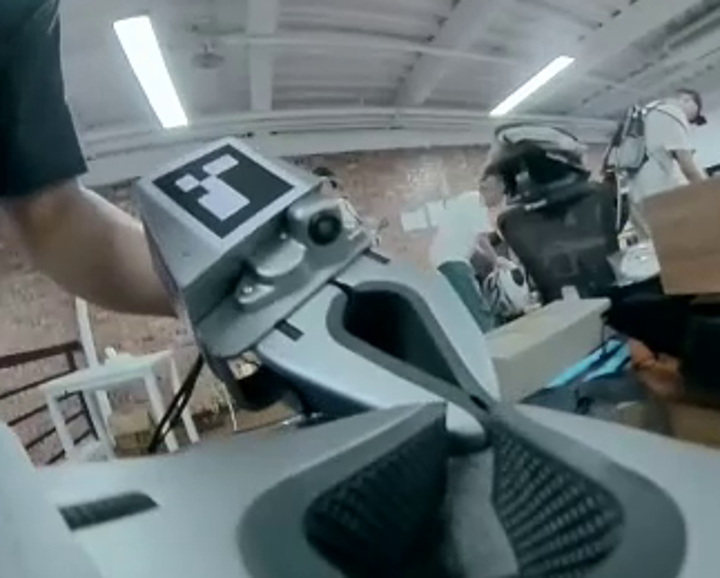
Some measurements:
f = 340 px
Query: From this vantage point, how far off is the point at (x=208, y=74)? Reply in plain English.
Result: Roughly 2.58m.
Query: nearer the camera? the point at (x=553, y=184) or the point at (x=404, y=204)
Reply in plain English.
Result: the point at (x=553, y=184)
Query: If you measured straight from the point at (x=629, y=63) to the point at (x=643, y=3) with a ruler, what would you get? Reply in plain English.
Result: They're about 1.21m apart.
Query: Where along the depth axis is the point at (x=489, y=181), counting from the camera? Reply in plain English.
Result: The depth is 1.22m.
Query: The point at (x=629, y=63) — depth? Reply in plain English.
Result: 2.64m from the camera.
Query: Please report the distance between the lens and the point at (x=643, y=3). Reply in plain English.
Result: Its depth is about 1.67m.
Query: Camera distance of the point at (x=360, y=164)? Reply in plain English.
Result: Looks like 3.57m.
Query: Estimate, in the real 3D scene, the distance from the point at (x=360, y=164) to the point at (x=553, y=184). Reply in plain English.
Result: Roughly 2.87m in a straight line.
